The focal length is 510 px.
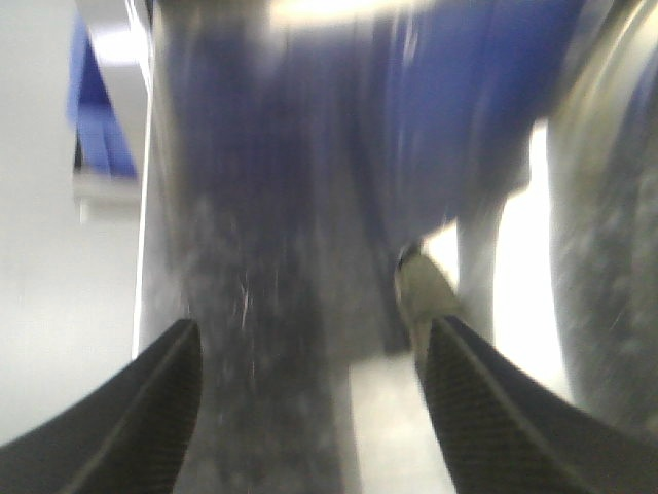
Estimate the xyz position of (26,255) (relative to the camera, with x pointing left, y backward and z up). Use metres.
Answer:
(0.637, -1.122, -0.069)

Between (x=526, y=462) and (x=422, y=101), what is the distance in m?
0.39

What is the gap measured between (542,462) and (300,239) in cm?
29.1

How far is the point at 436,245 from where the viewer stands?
0.36 m

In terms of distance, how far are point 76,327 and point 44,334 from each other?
65 millimetres

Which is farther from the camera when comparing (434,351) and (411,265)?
(411,265)

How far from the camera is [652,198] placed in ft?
1.33

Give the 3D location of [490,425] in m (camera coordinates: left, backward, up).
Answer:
(-0.029, -0.086, -0.034)

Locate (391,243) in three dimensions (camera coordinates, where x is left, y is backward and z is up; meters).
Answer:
(-0.054, -0.359, -0.014)

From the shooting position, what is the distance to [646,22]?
0.53 metres

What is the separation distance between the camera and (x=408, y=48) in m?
0.47

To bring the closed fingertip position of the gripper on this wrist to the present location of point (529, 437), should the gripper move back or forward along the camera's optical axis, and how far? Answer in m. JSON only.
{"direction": "back", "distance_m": 0.049}

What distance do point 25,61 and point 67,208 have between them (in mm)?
488

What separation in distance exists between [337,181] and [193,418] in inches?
11.20

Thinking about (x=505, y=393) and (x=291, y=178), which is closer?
(x=505, y=393)

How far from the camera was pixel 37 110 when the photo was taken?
129.9 centimetres

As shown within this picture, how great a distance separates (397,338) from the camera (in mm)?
324

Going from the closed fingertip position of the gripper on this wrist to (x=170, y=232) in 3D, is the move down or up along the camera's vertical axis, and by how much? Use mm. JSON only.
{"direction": "up", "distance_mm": 25}

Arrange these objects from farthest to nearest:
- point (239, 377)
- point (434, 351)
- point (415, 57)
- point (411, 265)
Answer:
point (415, 57)
point (411, 265)
point (239, 377)
point (434, 351)

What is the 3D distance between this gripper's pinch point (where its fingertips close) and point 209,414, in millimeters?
199

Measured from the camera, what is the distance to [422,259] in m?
0.34

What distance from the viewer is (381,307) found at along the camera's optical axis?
0.33 m

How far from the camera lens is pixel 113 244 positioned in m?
1.12

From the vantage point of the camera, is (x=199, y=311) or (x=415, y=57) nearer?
(x=199, y=311)

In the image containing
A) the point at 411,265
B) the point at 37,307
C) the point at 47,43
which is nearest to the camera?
the point at 411,265

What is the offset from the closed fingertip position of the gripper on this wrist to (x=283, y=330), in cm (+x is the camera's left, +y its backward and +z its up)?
(2.1, -20.0, -3.7)

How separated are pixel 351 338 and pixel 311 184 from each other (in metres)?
0.12
